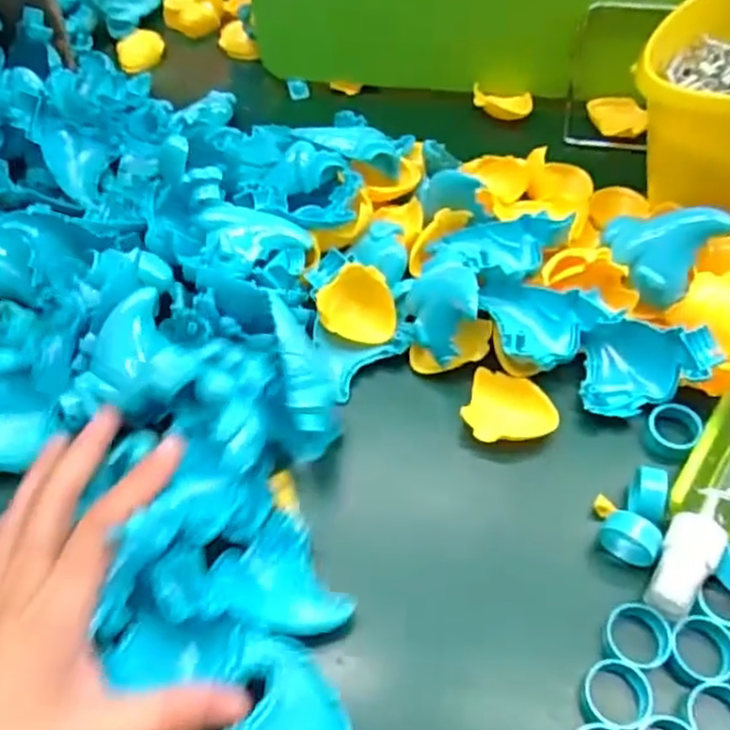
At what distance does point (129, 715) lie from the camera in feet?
0.845

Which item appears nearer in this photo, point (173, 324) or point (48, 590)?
point (48, 590)

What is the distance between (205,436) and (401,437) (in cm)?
11.6

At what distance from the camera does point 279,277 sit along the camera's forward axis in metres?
0.383

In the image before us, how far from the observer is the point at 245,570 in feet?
1.059

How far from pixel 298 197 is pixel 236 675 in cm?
27.5

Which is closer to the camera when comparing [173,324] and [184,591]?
[184,591]

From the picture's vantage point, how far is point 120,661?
11.51 inches

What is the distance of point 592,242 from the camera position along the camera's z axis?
0.420 meters

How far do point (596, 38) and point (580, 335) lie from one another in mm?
253

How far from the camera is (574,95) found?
20.45 inches

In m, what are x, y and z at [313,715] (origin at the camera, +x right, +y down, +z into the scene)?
(-0.021, 0.142, 0.288)

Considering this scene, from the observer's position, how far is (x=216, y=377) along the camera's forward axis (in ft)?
1.045

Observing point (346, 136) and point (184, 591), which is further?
point (346, 136)

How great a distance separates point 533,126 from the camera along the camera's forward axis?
0.523m

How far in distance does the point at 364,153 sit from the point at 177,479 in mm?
232

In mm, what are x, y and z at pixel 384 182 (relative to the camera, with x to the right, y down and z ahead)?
(12, -114, 440)

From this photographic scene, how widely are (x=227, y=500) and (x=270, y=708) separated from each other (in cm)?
8.5

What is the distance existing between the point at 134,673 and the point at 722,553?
25.0cm

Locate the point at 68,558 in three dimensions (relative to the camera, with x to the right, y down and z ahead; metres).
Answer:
(-0.113, 0.074, 0.270)

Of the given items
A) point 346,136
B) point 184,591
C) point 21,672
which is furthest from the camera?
point 346,136

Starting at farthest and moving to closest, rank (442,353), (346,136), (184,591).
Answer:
(346,136) > (442,353) > (184,591)

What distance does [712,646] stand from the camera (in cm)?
29.7
